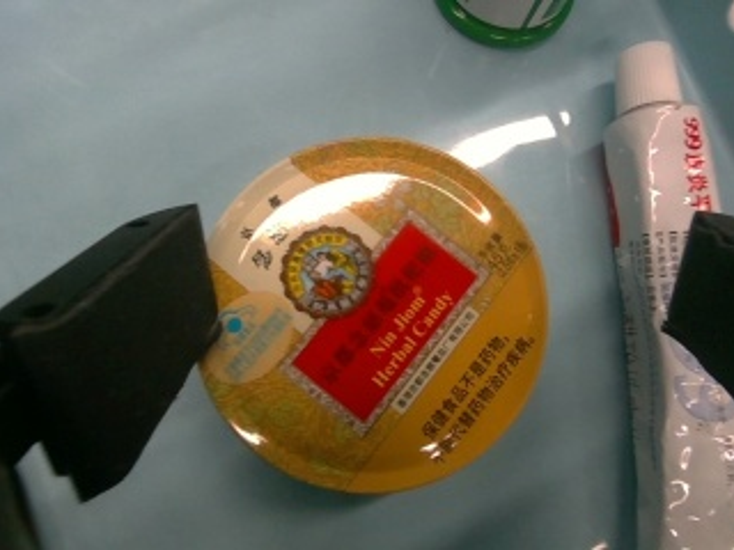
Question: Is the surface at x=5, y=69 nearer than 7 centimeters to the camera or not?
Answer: no

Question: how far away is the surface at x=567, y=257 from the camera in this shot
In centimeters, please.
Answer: 12.3

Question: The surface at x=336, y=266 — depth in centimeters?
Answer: 9.9

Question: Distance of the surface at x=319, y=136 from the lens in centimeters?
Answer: 12.7

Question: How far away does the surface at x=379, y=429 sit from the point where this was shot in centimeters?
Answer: 9.6

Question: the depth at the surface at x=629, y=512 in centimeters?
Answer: 11.5

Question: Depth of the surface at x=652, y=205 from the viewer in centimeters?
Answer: 10.6

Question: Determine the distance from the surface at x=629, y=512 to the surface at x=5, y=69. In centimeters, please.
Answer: 19.0

